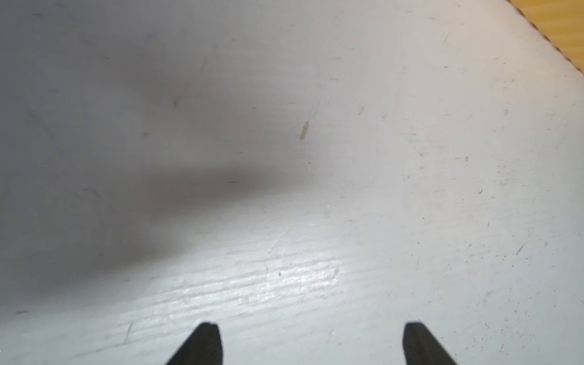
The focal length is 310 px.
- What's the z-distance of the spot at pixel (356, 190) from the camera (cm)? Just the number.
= 15.0
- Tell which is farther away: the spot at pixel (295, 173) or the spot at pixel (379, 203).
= spot at pixel (379, 203)
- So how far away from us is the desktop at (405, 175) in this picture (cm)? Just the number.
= 16.0
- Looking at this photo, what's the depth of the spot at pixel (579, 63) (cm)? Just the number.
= 18.4
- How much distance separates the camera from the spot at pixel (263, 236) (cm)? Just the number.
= 13.7
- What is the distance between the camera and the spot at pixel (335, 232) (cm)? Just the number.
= 15.0
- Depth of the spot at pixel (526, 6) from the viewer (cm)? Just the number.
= 15.2
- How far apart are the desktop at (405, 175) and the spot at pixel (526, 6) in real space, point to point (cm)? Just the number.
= 10.8
